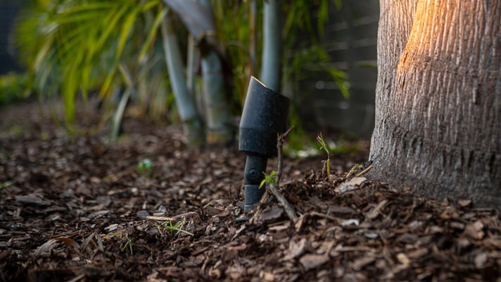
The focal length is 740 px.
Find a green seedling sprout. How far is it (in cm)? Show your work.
Position in the image: (326, 151)
Endpoints: (320, 133), (329, 179)
Size in the image = sqrt((329 - 320)**2 + (179 - 133)**2) = 47 px
Physical size ~ 6.1 cm
Distance = focal length * physical size / size in the image = 740 * 6.1 / 47 = 96.0 cm
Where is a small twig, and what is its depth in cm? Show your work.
Position in the image: (280, 153)
Endpoints: (276, 184), (286, 130)
Size in the image = sqrt((286 - 276)**2 + (184 - 130)**2) = 55 px
Physical size ~ 7.1 cm
Distance = focal length * physical size / size in the image = 740 * 7.1 / 55 = 95.5 cm
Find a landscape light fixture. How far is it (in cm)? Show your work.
Position in the image: (260, 134)
Endpoints: (249, 209), (266, 87)
Size in the image = sqrt((266 - 249)**2 + (209 - 87)**2) = 123 px
Physical size ~ 16.7 cm
Distance = focal length * physical size / size in the image = 740 * 16.7 / 123 = 100.5 cm
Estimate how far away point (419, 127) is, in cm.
89.6
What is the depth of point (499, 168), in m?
0.850
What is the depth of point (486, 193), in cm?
85.6
